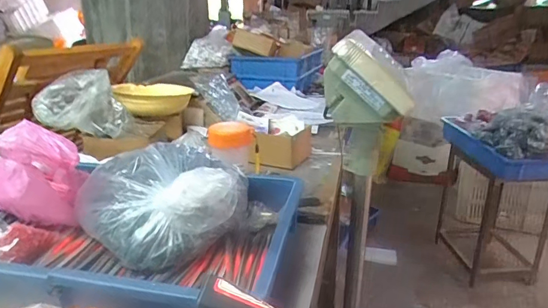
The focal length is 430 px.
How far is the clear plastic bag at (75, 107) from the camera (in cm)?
87.5
